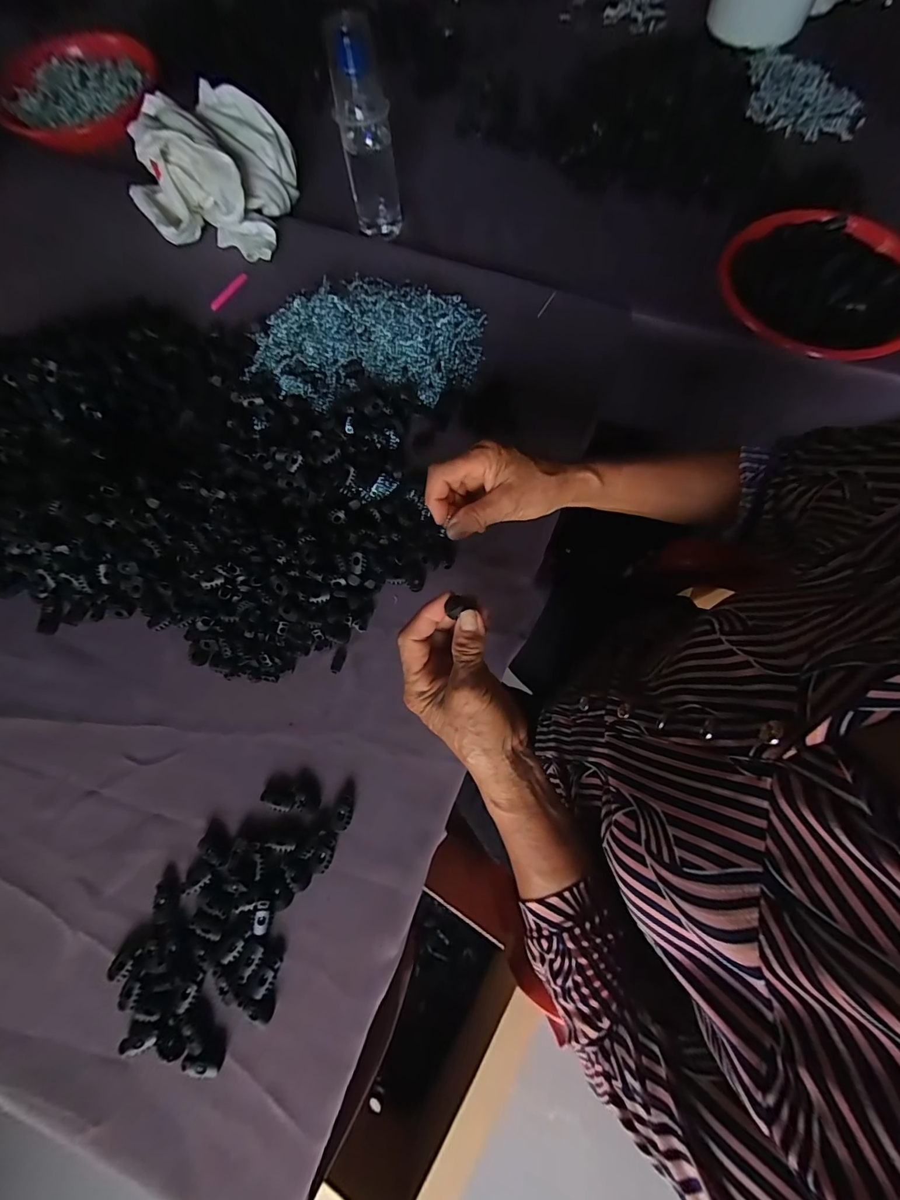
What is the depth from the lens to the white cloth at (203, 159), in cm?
55.1
